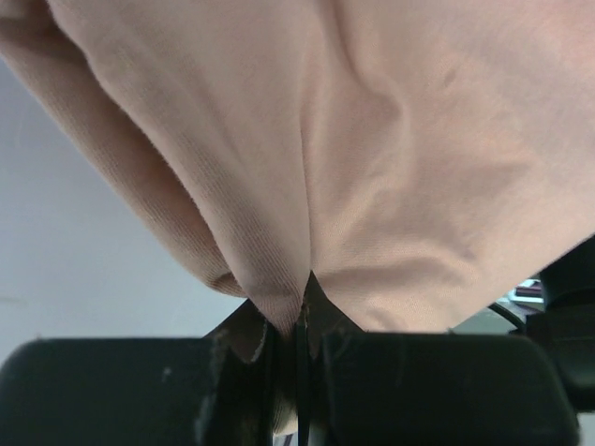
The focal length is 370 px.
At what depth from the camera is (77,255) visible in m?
0.232

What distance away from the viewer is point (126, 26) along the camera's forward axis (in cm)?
10.5

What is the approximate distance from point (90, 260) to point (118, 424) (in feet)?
0.803

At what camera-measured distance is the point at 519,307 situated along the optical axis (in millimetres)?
386

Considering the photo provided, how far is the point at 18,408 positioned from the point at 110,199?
24.9 cm

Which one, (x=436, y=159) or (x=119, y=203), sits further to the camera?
(x=119, y=203)

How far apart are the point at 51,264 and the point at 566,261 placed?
1.166ft

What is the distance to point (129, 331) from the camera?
0.892ft

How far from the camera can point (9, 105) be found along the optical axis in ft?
0.635

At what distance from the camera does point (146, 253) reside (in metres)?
0.284

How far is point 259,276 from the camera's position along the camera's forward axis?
0.102 meters

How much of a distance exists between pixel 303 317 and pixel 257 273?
1.9 centimetres

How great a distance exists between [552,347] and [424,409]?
251 millimetres

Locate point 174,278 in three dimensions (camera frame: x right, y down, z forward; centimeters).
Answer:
(-10.5, 4.8, 31.3)

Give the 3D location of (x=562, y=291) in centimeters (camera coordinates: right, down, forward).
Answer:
(19.5, 5.1, 26.6)

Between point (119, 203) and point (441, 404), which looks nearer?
point (441, 404)

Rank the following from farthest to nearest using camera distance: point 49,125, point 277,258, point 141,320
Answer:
point 141,320 → point 49,125 → point 277,258

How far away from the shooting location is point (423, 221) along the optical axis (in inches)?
8.11

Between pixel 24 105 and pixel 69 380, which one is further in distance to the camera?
pixel 24 105

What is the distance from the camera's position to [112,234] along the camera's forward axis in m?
0.256

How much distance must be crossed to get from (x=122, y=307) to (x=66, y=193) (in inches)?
3.57

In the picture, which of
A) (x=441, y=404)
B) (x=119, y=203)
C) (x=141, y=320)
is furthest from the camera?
(x=141, y=320)

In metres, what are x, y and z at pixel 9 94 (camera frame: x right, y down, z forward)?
(-0.152, -0.068, 0.193)
